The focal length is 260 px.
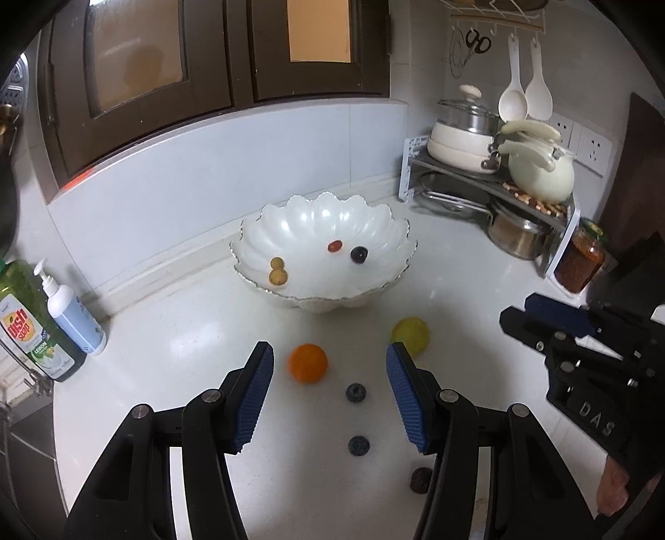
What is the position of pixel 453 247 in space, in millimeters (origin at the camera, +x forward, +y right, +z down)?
(468, 248, -70)

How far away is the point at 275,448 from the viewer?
0.226 m

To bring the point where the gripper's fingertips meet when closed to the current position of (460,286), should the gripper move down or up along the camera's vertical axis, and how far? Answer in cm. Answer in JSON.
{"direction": "up", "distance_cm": 2.8}

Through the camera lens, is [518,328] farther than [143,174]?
No

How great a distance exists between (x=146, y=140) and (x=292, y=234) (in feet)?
1.093

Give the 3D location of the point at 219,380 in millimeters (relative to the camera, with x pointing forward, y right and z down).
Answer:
(285, -139, 123)

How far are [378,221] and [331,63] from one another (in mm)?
372

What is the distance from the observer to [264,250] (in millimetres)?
433

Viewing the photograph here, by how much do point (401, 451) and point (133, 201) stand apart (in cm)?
50.3

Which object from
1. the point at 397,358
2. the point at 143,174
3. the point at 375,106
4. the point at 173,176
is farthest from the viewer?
the point at 375,106

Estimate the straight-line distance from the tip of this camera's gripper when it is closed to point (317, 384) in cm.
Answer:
17.4

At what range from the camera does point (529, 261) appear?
1.419 ft

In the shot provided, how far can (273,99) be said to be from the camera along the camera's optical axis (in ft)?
1.300

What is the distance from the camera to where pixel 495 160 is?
1.326ft

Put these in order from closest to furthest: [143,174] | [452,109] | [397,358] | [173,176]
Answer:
[397,358] < [143,174] < [173,176] < [452,109]

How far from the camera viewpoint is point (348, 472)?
0.675ft

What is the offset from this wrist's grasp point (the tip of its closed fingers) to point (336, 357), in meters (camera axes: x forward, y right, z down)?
(0.179, 0.008, 0.058)

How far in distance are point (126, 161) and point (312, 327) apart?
0.383m

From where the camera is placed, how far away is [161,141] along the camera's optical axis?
0.283 m

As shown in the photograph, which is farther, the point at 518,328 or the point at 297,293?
the point at 297,293

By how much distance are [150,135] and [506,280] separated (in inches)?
27.23

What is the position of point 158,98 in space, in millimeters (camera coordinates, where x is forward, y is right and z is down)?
(273, -290, -313)

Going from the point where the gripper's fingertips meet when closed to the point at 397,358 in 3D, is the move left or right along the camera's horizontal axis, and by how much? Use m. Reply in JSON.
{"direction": "right", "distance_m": 0.029}

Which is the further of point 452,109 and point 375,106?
point 375,106

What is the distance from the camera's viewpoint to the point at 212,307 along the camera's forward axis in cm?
37.3

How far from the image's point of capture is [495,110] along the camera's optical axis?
366mm

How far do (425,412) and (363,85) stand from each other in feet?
2.140
